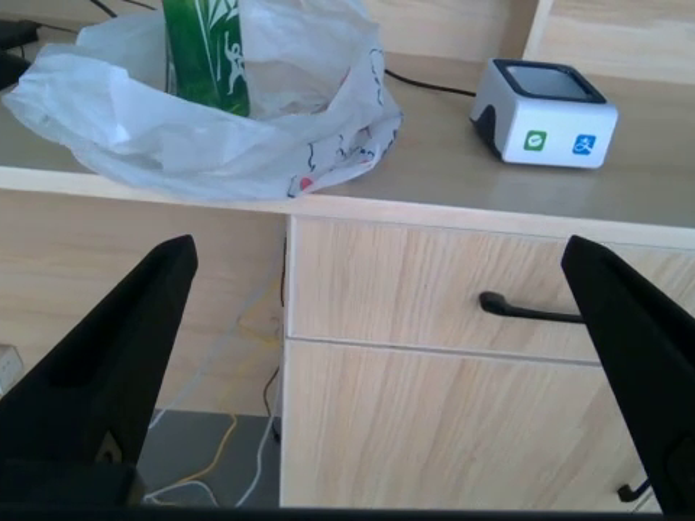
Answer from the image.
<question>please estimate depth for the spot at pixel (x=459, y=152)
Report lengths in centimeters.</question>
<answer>Its depth is about 42.0 centimeters.</answer>
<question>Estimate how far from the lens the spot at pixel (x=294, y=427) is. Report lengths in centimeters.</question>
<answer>Looks like 50.1 centimeters.</answer>
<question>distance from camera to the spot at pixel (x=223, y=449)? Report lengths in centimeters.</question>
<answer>The depth is 110.0 centimeters.</answer>
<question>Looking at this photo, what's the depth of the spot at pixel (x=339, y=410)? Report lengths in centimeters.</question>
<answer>It's roughly 48.7 centimeters from the lens.</answer>
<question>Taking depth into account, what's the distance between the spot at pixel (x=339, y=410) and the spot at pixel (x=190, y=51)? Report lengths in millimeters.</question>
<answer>Roughly 360 millimeters in a straight line.</answer>
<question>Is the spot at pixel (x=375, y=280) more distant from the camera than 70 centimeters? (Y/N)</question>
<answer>N</answer>
